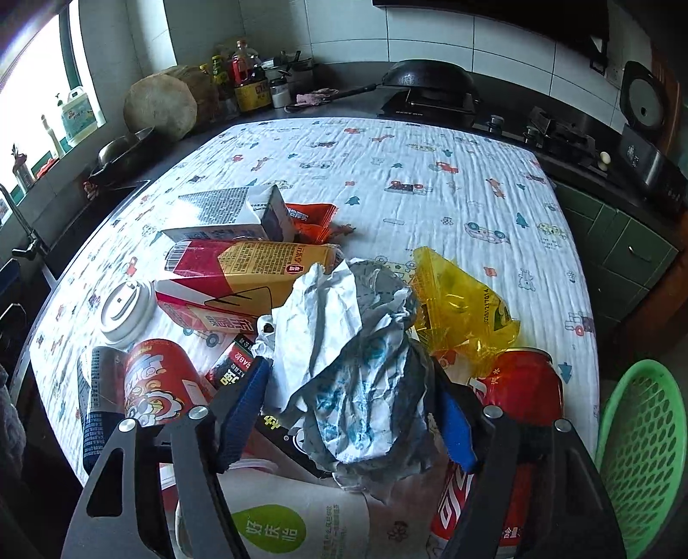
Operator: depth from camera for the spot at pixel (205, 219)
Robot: I'd estimate 18.3 cm.
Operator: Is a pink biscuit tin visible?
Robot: No
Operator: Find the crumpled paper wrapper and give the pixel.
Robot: (344, 374)
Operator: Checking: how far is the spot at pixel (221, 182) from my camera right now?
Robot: Roughly 37.5 cm.
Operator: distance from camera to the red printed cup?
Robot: It's about 11.8 cm away.
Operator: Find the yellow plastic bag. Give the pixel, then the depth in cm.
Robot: (456, 301), 11.8 cm
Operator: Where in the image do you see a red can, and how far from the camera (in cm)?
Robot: (525, 387), 10.3 cm
